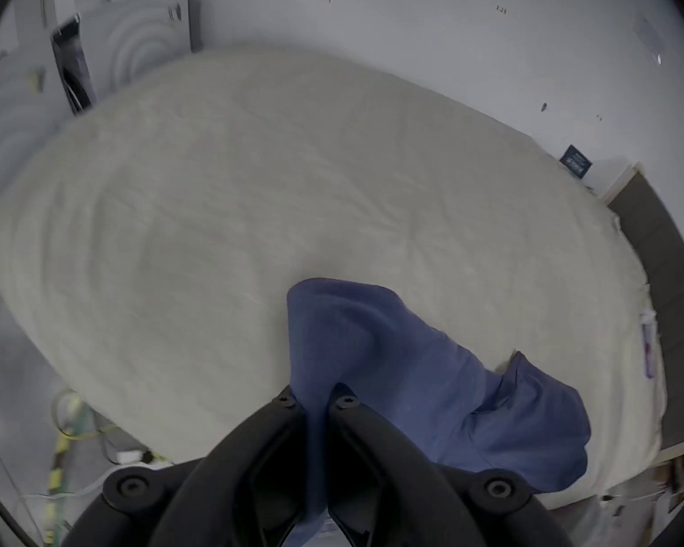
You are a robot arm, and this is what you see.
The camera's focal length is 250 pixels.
As far as I can tell, the point at (392, 273) is 0.289 m from the camera.
As far as I can tell, the point at (403, 189) is 0.366 m from the camera.
As far as I can tell, the point at (503, 263) is 0.344 m from the camera.
As far as I can tell, the point at (241, 205) is 0.290 m from the camera.
